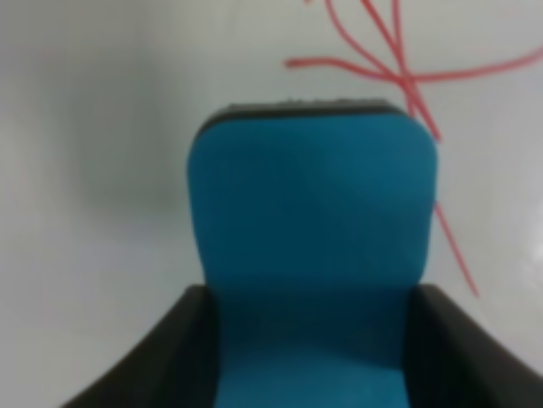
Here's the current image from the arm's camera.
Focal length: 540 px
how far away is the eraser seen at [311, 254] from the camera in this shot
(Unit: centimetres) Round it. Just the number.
11
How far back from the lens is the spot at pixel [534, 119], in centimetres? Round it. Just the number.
16
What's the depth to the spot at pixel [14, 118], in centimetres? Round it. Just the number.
16
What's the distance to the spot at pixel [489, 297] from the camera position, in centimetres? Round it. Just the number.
18
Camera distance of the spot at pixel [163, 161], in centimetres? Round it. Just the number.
17
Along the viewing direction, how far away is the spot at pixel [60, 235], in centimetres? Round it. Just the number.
18
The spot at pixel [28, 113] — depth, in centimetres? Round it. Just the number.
16
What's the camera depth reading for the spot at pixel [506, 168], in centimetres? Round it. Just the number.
16
